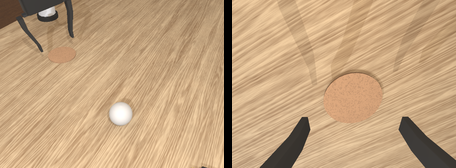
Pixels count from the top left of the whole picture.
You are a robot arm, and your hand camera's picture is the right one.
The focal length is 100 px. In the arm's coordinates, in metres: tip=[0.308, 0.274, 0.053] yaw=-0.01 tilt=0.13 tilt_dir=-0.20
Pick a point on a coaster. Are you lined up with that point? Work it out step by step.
Coaster: pixel (352, 97)
Where the gripper would land: (348, 100)
Gap right in the image ≈ 0.008 m
Gap up in the image ≈ 0.005 m
Image right, in the arm's axes = (cos(yaw), sin(yaw)) = (cos(-0.01), sin(-0.01)) = (1.000, -0.010)
Image up, in the arm's axes = (-sin(yaw), cos(yaw)) = (0.010, 1.000)
Move = gap right × image right + gap up × image up = 0.008 × (1.000, -0.010) + 0.005 × (0.010, 1.000) = (0.008, 0.005) m
New position = tip + move = (0.308, 0.274) + (0.008, 0.005) = (0.316, 0.279) m
Length of the move = √(0.008² + 0.005²) = 0.009 m
Lined up (within 0.02 m)? 0.009 < 0.02, so yes
